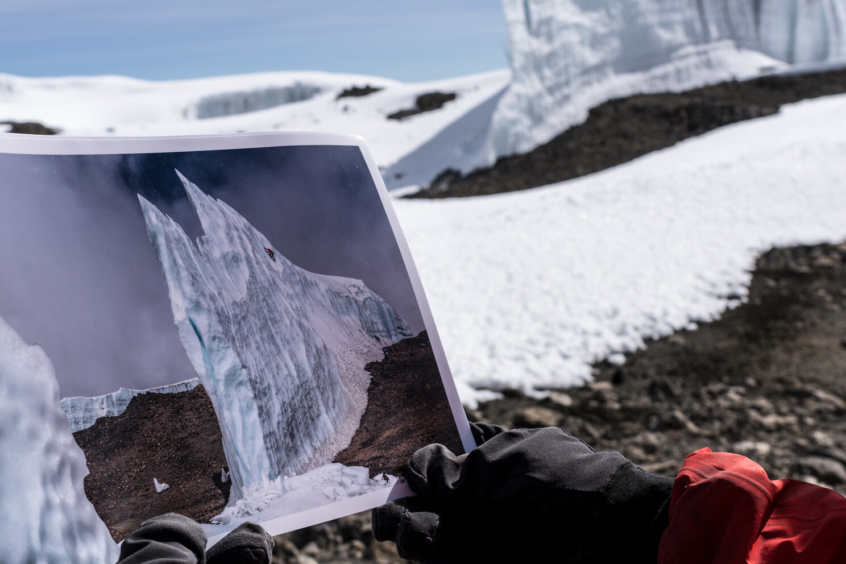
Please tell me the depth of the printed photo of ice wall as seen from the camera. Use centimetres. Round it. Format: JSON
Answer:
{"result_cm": 79}
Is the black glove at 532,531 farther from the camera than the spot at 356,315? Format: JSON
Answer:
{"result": false}
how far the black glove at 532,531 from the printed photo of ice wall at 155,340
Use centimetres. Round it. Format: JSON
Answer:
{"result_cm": 28}
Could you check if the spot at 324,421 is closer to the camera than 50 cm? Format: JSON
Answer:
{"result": false}
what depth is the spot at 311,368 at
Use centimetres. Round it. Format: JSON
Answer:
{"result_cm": 83}
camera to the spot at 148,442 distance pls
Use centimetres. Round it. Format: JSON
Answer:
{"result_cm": 75}
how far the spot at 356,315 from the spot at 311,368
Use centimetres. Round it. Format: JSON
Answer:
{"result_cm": 6}
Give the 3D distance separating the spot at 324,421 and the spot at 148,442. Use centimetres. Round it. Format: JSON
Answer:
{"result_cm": 13}
